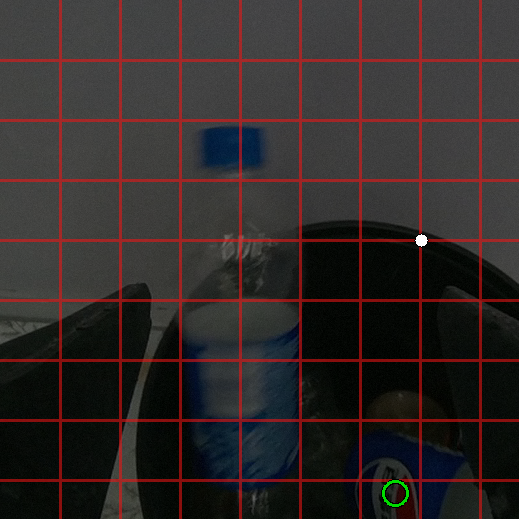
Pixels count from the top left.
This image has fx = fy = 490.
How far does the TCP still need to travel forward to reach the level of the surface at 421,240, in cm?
11.3

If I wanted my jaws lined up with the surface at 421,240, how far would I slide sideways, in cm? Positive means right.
+7.8

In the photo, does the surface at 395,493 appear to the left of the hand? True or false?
False

